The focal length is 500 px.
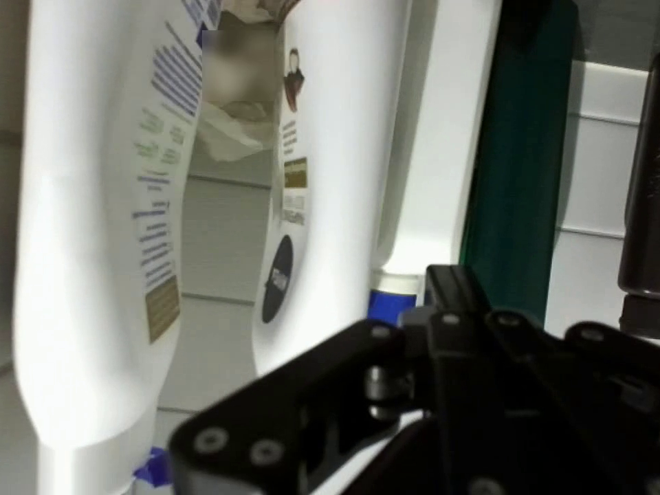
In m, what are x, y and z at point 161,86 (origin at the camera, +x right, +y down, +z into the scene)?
(-0.053, -0.051, 0.164)

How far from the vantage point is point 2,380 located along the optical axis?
0.17 m

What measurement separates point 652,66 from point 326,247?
23.0 cm

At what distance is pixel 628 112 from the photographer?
0.995ft

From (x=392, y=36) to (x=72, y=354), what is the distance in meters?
0.14

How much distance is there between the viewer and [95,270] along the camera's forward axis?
138mm

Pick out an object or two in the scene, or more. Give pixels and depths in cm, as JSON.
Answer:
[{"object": "dark green container", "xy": [520, 172], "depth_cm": 23.5}, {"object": "white container", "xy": [441, 138], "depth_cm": 22.0}]

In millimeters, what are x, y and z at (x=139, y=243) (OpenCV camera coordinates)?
(-59, -1, 161)

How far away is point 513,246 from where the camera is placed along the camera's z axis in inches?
9.38

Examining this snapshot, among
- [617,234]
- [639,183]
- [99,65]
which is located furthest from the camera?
[617,234]

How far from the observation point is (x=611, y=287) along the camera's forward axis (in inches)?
12.42

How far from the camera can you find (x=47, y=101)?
123 millimetres

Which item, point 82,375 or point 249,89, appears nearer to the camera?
point 82,375

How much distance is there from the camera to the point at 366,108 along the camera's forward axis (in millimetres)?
173

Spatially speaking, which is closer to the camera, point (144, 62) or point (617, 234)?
point (144, 62)

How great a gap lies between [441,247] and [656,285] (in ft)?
0.45

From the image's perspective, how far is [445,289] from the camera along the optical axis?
147 mm

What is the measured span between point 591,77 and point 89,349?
1.003ft
